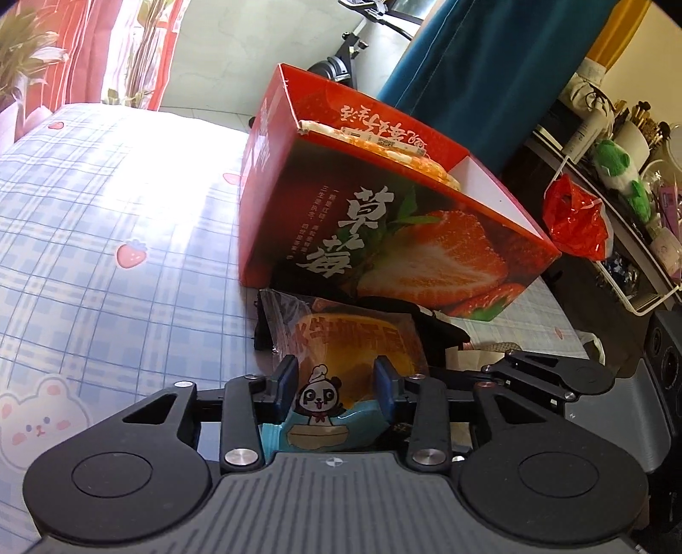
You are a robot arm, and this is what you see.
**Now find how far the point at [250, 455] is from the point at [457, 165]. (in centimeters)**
48.1

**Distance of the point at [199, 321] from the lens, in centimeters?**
20.0

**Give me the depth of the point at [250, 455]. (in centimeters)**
6.0

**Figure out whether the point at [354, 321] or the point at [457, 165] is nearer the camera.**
point at [354, 321]

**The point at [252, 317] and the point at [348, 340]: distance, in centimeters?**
8.7

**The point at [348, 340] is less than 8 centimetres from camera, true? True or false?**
False.

